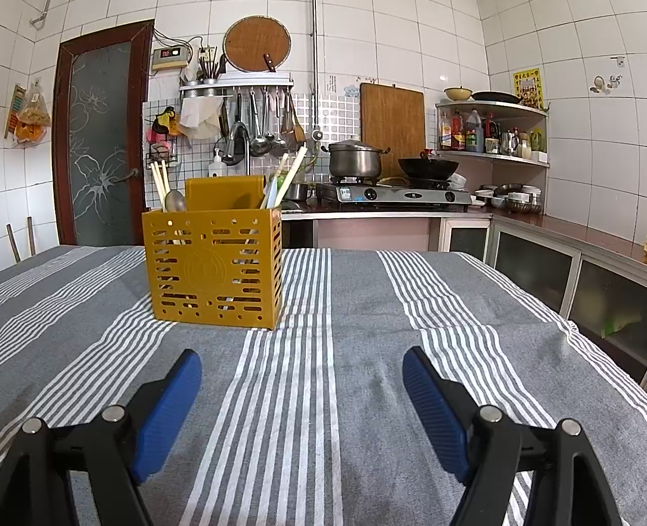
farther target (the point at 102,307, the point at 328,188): The point at 328,188.
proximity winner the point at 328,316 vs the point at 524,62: The point at 328,316.
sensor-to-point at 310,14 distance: 140 centimeters.
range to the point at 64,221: 137 centimeters.
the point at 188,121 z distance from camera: 127 centimeters.
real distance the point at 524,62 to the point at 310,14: 143 centimeters.
